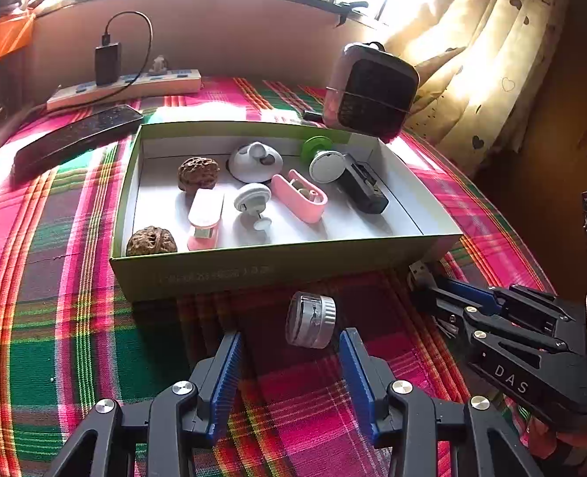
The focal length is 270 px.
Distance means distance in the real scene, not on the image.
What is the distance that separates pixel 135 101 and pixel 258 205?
0.30 m

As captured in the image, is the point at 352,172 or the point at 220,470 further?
the point at 352,172

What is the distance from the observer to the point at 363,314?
15.7cm

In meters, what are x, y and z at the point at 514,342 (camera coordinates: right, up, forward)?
(0.111, -0.048, 0.094)

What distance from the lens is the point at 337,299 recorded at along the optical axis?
159mm

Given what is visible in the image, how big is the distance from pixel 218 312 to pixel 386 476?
0.13 meters

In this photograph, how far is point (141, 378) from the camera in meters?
0.10

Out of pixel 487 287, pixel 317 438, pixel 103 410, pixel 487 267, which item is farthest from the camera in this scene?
pixel 487 267

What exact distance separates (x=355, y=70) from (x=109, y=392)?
370mm

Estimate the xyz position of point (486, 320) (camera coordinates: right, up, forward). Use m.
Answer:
(0.104, -0.040, 0.112)

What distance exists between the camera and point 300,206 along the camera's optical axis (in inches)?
7.60

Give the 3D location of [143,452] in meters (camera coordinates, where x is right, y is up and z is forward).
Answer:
(-0.066, -0.090, 0.076)

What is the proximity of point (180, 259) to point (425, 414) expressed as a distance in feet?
0.36

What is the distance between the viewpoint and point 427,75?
49.5 centimetres

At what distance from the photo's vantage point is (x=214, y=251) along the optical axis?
0.12 metres

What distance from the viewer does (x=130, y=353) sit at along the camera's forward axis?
105 millimetres

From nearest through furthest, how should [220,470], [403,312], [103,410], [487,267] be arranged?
[103,410], [220,470], [403,312], [487,267]

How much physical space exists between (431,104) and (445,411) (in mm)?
876

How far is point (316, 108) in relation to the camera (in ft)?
1.38

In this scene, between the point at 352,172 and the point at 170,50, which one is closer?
the point at 352,172

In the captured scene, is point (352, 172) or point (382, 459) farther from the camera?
point (352, 172)

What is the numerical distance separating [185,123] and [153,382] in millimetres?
193

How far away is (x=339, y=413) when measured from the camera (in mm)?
112
